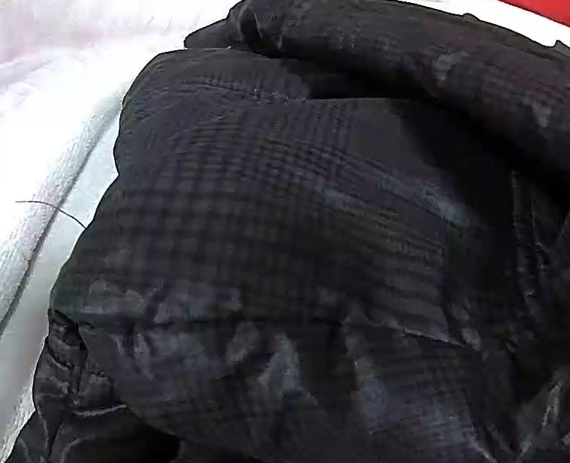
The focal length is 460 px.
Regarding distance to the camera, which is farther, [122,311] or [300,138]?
[300,138]

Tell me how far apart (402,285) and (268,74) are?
95 millimetres

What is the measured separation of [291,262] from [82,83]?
26.4cm

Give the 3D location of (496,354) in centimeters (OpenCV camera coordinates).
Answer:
(4.4, 2.2, 8.4)

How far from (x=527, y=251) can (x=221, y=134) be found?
0.078 meters

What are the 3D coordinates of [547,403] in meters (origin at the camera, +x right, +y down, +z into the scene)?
(0.056, 0.030, 0.079)

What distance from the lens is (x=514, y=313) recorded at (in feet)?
0.302

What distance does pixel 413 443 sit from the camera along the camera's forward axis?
7.6 centimetres

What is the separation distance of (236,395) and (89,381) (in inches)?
1.56

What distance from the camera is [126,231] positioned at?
8.7 centimetres

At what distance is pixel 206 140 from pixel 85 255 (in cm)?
3.7

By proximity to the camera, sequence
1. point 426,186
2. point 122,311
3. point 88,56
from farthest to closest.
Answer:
point 88,56 → point 426,186 → point 122,311

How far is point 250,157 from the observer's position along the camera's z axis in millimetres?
99

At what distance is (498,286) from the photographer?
0.311 feet

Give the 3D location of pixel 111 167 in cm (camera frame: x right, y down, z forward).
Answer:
(-7.7, -3.2, 20.0)

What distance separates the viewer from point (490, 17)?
42.0cm

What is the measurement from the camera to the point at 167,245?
84 millimetres

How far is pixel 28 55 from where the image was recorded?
1.281ft

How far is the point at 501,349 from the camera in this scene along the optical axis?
0.280ft

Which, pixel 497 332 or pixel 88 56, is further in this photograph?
pixel 88 56

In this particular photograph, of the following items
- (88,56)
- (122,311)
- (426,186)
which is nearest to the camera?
(122,311)

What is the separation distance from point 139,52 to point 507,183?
0.301 m

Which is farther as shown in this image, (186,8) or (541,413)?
(186,8)
